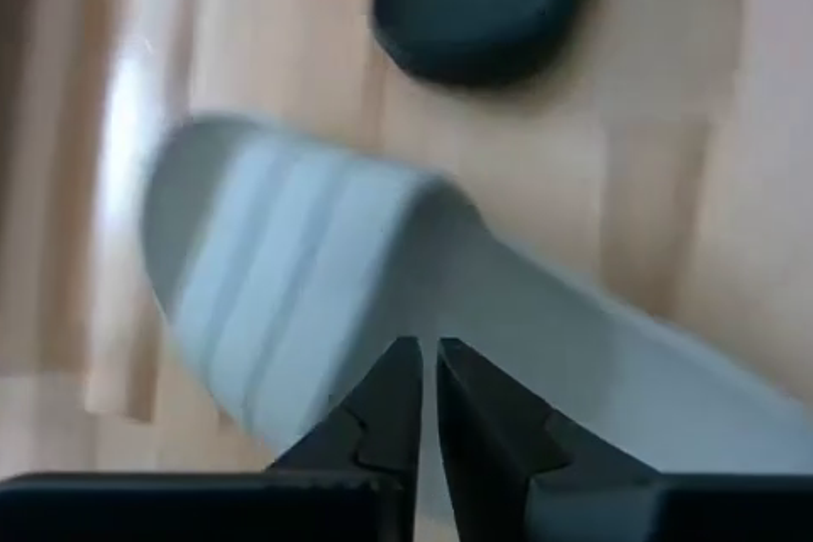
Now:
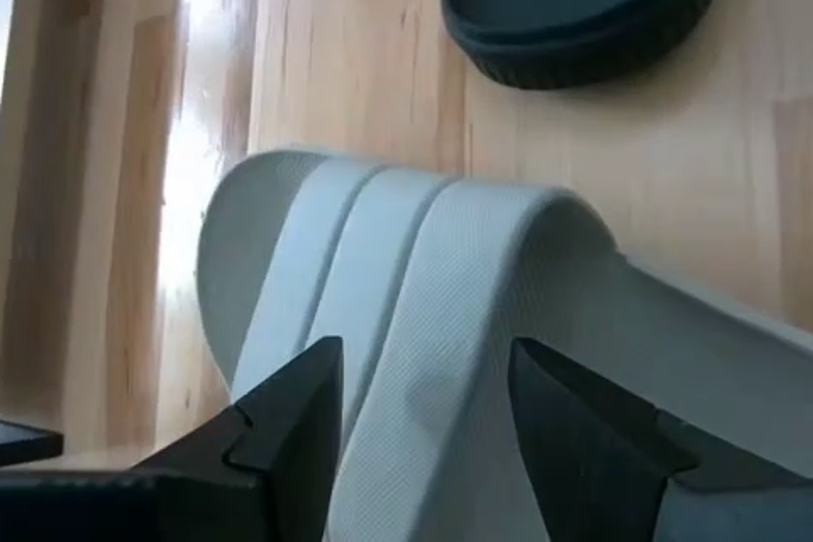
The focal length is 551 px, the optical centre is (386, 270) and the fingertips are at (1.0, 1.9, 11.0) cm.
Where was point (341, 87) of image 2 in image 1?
[280, 61]
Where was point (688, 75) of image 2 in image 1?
[556, 89]
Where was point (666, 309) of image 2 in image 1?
[515, 271]
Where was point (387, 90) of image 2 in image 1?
[319, 69]
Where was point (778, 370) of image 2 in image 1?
[587, 320]
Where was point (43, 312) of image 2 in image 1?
out of view
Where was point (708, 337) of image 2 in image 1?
[543, 295]
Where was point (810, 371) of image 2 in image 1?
[607, 322]
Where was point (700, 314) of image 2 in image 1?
[539, 277]
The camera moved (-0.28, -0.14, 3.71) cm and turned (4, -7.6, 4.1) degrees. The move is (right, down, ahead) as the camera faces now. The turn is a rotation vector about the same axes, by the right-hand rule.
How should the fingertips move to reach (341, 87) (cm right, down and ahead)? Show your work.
Same point in image 1: (280, 61)
Lens distortion: small
Corrected for the turn = (280, 61) rotated by (-4, 7.6, -4.1) degrees = (343, 112)
Parallax in y = 112 - 87 = 25 px
Pixels from centre = 112 - 270 = -158 px
Depth = (focal length × move down - pixels from centre × move ahead) / parallax = (551 × (-0.14) - (-158) × 3.71) / 25 = (-77.14 - (-586.18)) / 25 = 509.04 / 25 = 20.4 cm
Right of the camera = (x - centre x) × depth / focal length = (341 - 386) × 20.4 / 551 = -1.7 cm
Down from the camera = (y - centre y) × depth / focal length = (87 - 270) × 20.4 / 551 = -6.8 cm
Offset = (right, down, depth) - fingertips = (-1.7, -6.8, 20.4) - (1.0, 1.9, 11.0) = (-2.7, -8.7, 9.4) cm
Between the fingers? no
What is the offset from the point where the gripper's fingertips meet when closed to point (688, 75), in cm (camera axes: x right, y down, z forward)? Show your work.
Same point in image 1: (556, 89)
Lens distortion: small
Corrected for the turn = (556, 89) rotated by (-4, 7.6, -4.1) degrees = (622, 108)
Parallax in x = 622 - 688 = -66 px
Pixels from centre = 622 - 386 = 236 px
Depth = (focal length × move right - pixels from centre × move ahead) / parallax = (551 × (-0.28) - 236 × 3.71) / (-66) = (-154.28 - 875.56) / (-66) = -1029.84 / (-66) = 15.6 cm
Right of the camera ≈ 8.7 cm
Down from the camera ≈ -5.6 cm
Offset = (right, down, depth) - fingertips = (8.7, -5.6, 15.6) - (1.0, 1.9, 11.0) = (7.7, -7.5, 4.6) cm
Between the fingers? no
